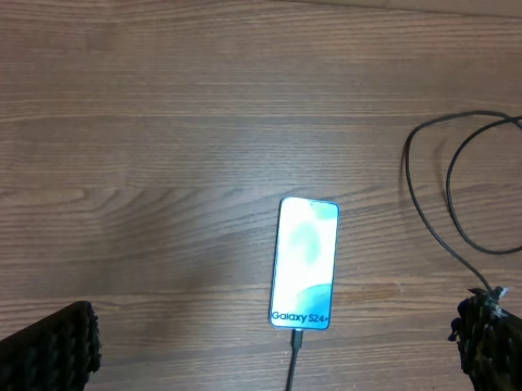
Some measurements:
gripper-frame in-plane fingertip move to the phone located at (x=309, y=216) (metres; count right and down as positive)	[0.051, 0.147]
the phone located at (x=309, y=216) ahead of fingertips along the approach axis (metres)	0.318
